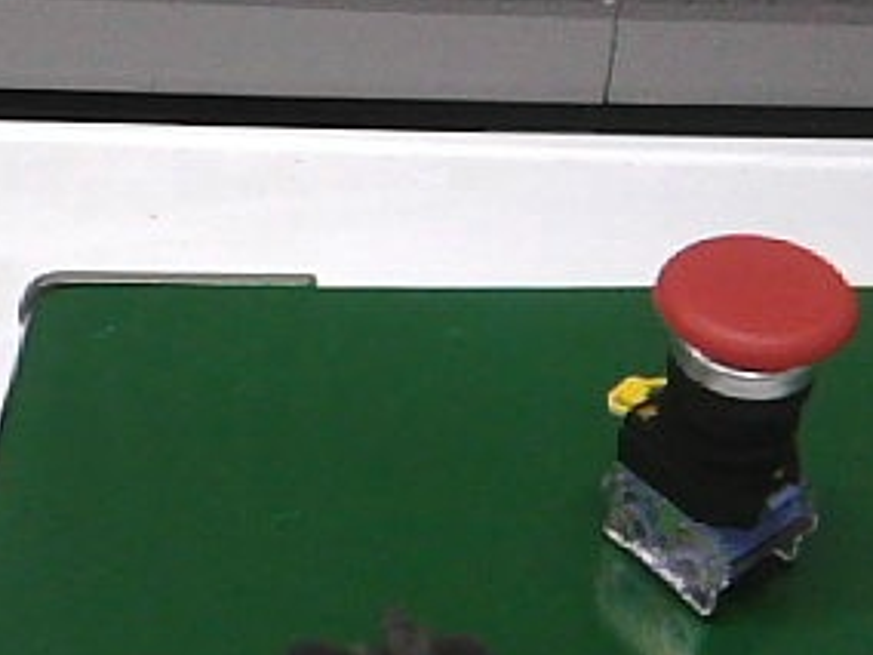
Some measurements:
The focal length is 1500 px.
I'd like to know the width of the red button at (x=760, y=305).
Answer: 38mm
